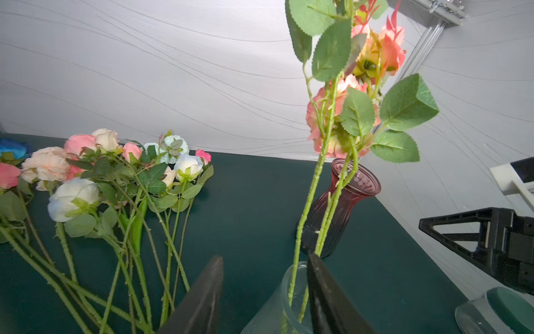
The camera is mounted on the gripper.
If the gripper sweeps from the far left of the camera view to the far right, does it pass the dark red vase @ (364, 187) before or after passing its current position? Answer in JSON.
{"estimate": "after"}
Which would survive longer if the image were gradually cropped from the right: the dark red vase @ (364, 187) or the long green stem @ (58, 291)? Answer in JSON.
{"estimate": "the long green stem"}
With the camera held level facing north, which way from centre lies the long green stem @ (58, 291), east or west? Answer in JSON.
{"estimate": "west"}
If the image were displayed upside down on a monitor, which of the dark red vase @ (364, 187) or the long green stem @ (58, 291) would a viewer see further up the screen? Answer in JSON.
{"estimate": "the long green stem"}
